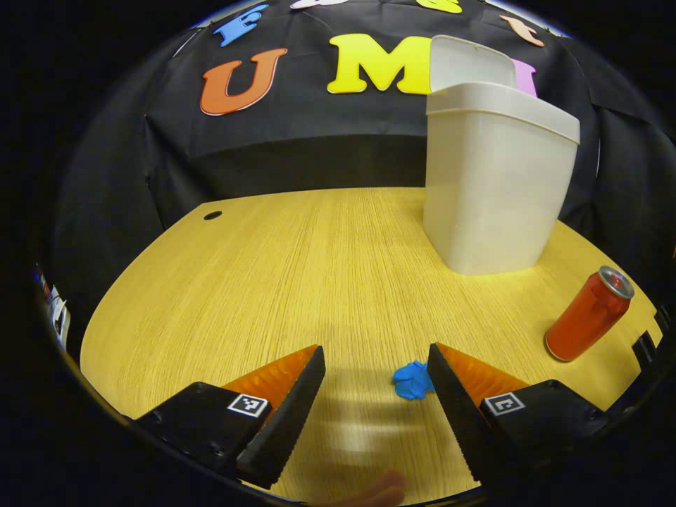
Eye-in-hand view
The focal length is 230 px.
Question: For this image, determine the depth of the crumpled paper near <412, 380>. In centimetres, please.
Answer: It's 14.2 centimetres away.

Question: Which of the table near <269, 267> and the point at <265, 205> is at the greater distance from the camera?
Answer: I'd go with the point at <265, 205>.

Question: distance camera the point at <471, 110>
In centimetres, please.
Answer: Close to 14.5 centimetres.

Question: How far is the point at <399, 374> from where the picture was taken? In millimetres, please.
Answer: About 149 millimetres.

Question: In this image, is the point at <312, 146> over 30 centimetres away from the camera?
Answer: Yep

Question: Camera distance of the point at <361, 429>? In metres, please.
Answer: 0.120 metres, roughly.

